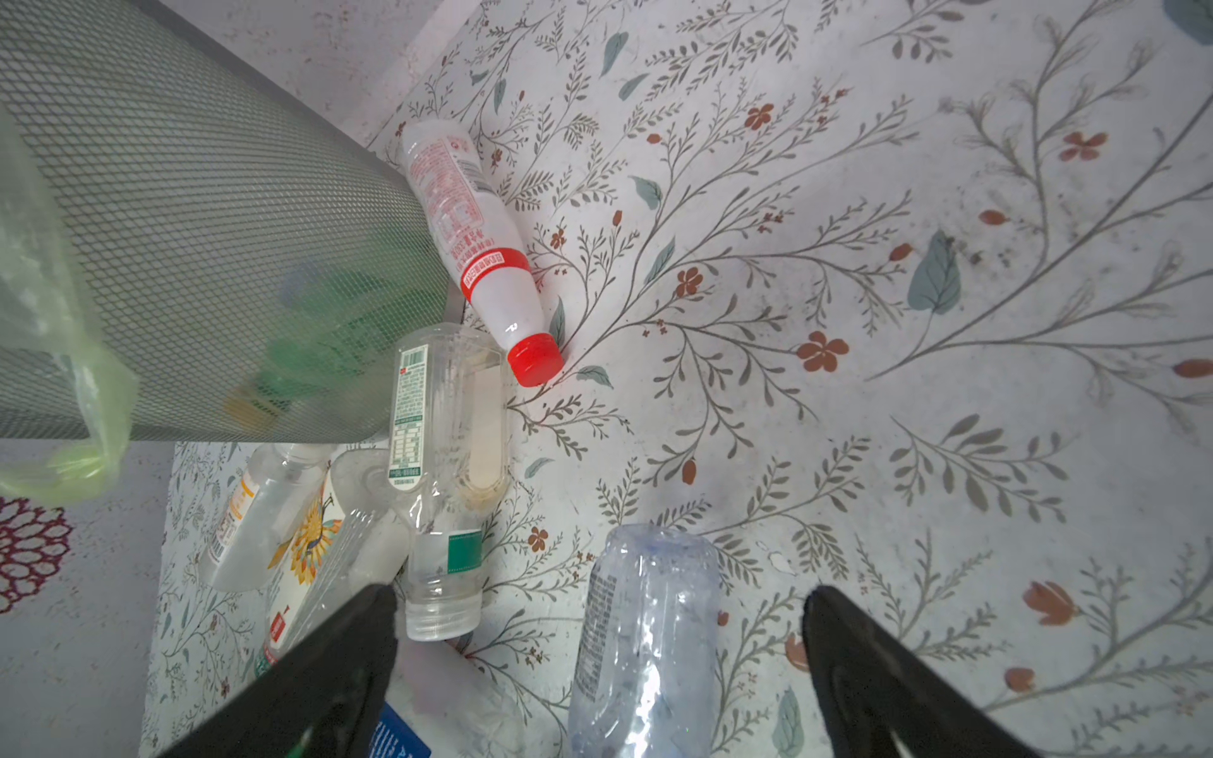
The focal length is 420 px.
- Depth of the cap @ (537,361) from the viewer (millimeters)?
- 246 mm from the camera.
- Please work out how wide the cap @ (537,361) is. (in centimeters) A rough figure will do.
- I'd say 3 cm.
